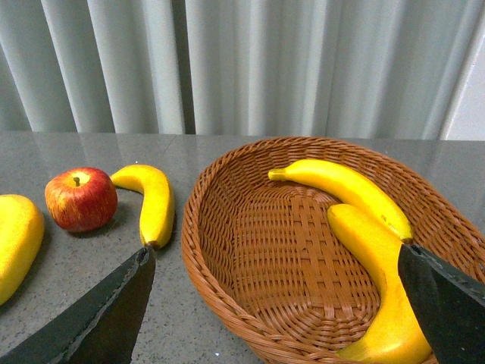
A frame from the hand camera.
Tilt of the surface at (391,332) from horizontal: 19°
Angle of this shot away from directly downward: 60°
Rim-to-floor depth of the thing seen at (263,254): 55 mm
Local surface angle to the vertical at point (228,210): 39°
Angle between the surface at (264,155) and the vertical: 15°
